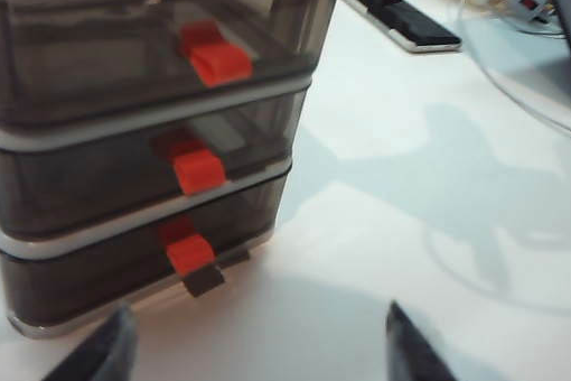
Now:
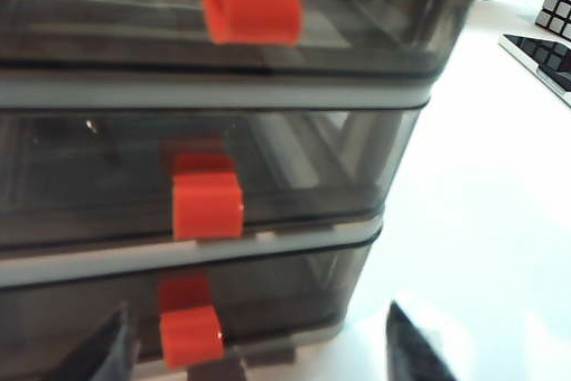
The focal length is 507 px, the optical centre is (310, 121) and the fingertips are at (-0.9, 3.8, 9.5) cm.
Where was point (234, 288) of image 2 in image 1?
[209, 220]
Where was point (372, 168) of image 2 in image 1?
[280, 127]
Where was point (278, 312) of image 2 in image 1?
[234, 229]
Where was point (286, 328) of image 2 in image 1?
[240, 239]
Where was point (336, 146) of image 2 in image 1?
[253, 118]
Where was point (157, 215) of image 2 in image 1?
[161, 185]
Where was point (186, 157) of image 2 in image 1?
[176, 145]
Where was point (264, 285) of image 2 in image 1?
[226, 214]
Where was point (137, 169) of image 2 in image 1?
[134, 160]
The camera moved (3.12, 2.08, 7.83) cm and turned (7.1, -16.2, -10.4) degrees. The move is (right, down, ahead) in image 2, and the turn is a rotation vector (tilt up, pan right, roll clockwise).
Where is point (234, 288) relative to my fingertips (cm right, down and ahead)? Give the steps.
In image 1: (209, 220)
Lens distortion: small
Corrected for the turn = (209, 220) rotated by (-7.1, 16.2, 10.4) degrees = (330, 277)
Disparity in x = 330 - 234 = 96 px
Pixels from centre = 330 - 310 = 20 px
Depth = (focal length * move right - pixels from centre * move ahead) / disparity = (507 * 3.12 - 20 * 7.83) / 96 = (1581.84 - 156.6) / 96 = 1425.24 / 96 = 14.8 cm
Right of the camera = (x - centre x) * depth / focal length = (234 - 310) * 14.8 / 507 = -2.2 cm
Down from the camera = (y - centre y) * depth / focal length = (288 - 121) * 14.8 / 507 = 4.9 cm
From the fingertips = (right, down, depth) - fingertips = (-2.2, 4.9, 14.8) - (-0.9, 3.8, 9.5) = (-1.3, 1.1, 5.3) cm
Between the fingers? no
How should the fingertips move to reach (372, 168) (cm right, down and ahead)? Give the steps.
In image 1: (280, 127)
Lens distortion: small
Corrected for the turn = (280, 127) rotated by (-7.1, 16.2, 10.4) degrees = (419, 199)
Disparity in x = 419 - 372 = 47 px
Pixels from centre = 419 - 310 = 109 px
Depth = (focal length * move right - pixels from centre * move ahead) / disparity = (507 * 3.12 - 109 * 7.83) / 47 = (1581.84 - 853.47) / 47 = 728.37 / 47 = 15.5 cm
Right of the camera = (x - centre x) * depth / focal length = (372 - 310) * 15.5 / 507 = 1.9 cm
Down from the camera = (y - centre y) * depth / focal length = (168 - 121) * 15.5 / 507 = 1.4 cm
From the fingertips = (right, down, depth) - fingertips = (1.9, 1.4, 15.5) - (-0.9, 3.8, 9.5) = (2.8, -2.4, 6.0) cm
Between the fingers? no
